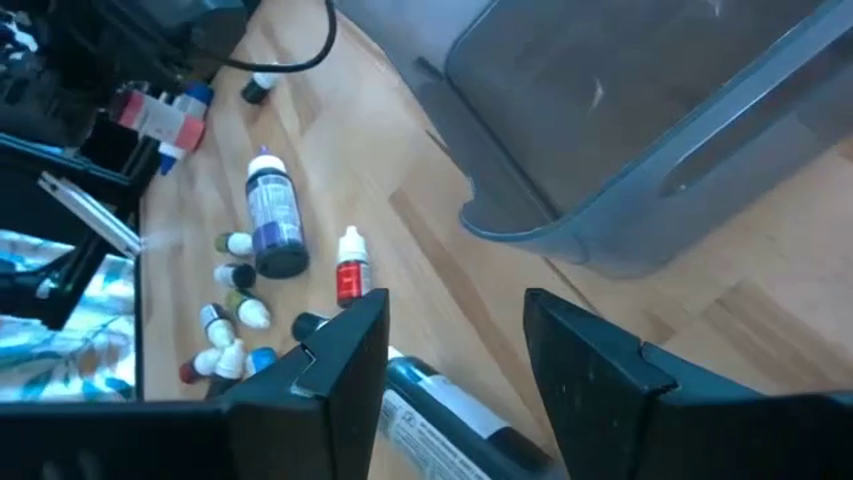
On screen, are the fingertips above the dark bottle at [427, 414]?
Yes.
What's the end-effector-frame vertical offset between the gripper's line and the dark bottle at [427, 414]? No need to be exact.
Viewed through the wrist-mounted camera, the dark bottle at [427, 414] is displaced vertically from the gripper's boresight by 61 millimeters down.
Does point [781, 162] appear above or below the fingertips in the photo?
Point [781, 162] appears above the fingertips in the photo.
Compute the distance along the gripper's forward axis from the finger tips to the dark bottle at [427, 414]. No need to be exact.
For the fingertips to be even with the dark bottle at [427, 414], the arm must advance 30 millimeters.
